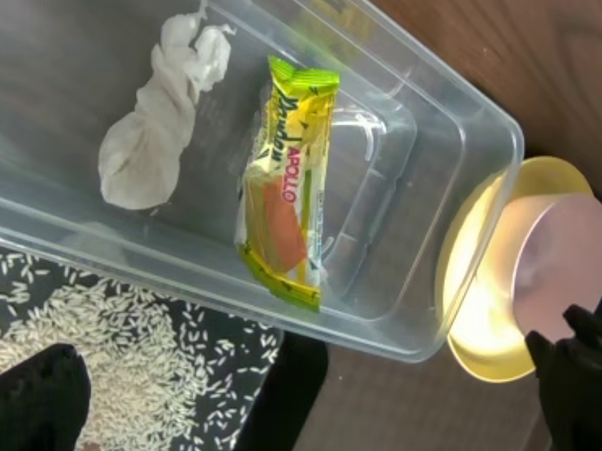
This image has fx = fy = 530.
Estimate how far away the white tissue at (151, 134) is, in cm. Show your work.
Physical span ≈ 10.1 cm
Endpoints: (120, 205), (204, 14)
Span in the image = sqrt((204 - 120)^2 + (205 - 14)^2) = 209 px
Distance = focal length * physical span / span in the image = 530 * 10.1 / 209 = 25.6 cm
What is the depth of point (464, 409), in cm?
44.2
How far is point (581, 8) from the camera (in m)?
0.435
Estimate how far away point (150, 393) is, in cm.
29.8
